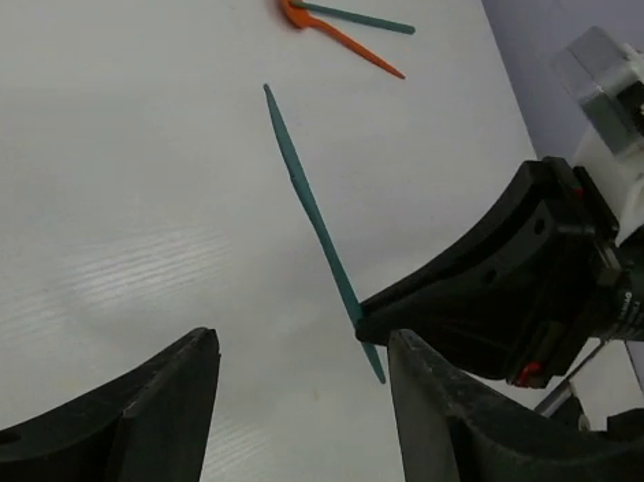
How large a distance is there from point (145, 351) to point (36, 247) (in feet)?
0.28

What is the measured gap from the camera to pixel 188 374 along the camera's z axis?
0.12 meters

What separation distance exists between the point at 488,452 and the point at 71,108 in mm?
338

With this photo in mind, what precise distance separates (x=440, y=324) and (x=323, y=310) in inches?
6.70

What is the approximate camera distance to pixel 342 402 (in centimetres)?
40.6

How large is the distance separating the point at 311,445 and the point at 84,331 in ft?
0.58

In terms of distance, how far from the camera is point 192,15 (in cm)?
41.6

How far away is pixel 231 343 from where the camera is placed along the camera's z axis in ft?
1.17

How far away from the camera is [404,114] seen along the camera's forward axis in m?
0.56

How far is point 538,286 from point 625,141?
0.07 metres

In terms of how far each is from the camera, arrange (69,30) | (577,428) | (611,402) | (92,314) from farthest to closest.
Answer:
1. (611,402)
2. (577,428)
3. (69,30)
4. (92,314)

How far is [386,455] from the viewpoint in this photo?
421 millimetres

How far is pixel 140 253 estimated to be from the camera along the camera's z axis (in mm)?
333

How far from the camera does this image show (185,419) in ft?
0.38

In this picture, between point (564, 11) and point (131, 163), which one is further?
point (564, 11)

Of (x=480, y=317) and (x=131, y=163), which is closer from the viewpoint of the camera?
(x=480, y=317)

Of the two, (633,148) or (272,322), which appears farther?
(272,322)

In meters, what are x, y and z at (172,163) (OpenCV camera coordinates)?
(-0.101, -0.053, 0.368)

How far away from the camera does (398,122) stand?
55.2 centimetres

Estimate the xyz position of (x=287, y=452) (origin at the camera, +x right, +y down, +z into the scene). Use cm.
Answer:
(-2.4, 14.7, 36.2)

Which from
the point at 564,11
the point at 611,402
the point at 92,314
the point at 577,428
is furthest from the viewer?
the point at 564,11

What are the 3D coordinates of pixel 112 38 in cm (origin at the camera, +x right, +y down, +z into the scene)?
(-14.0, -13.5, 36.5)

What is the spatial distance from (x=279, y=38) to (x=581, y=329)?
1.163 feet
